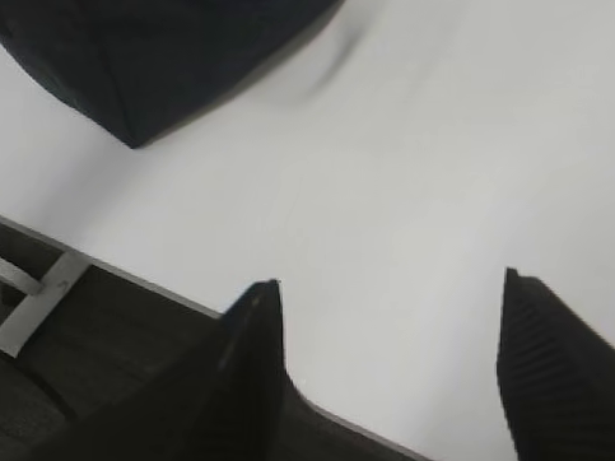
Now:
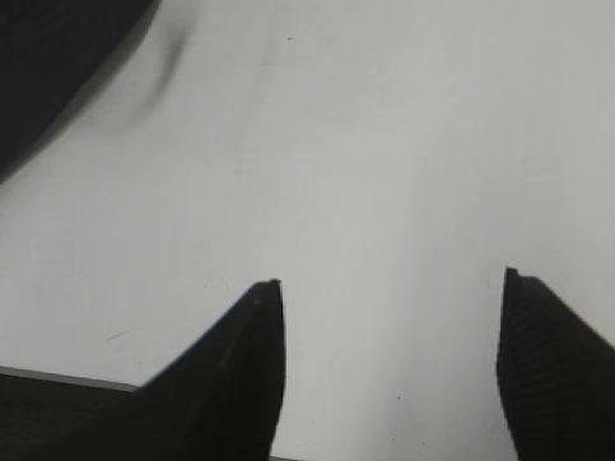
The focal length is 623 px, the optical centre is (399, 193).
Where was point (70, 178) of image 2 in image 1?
[238, 137]
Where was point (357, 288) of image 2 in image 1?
[462, 297]
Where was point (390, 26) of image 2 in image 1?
[549, 61]
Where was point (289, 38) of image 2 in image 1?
[452, 54]
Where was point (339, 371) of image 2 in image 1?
[429, 367]
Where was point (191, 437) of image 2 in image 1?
on the gripper
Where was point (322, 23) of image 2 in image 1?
[485, 46]
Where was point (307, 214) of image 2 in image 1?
[432, 218]
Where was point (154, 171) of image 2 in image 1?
[308, 147]
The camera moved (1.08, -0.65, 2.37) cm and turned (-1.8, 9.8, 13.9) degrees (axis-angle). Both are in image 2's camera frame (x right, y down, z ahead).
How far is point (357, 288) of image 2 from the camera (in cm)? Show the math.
Same point in image 1: (462, 297)
Lens distortion: small
Without the rotation = (462, 297) rotated by (1.8, -9.8, -13.9) degrees = (377, 271)
Disparity in x = 377 - 357 = 20 px
Pixels from centre = 377 - 399 = -22 px
Depth = (focal length · move right - pixels from centre · move ahead) / disparity = (623 · 1.08 - (-22) · 2.37) / 20 = (672.84 - (-52.14)) / 20 = 724.98 / 20 = 36.2 cm
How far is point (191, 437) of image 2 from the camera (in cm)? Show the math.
Same point in image 1: it moves with the camera, so can't triangulate
Estimated depth ≈ 7.0 cm
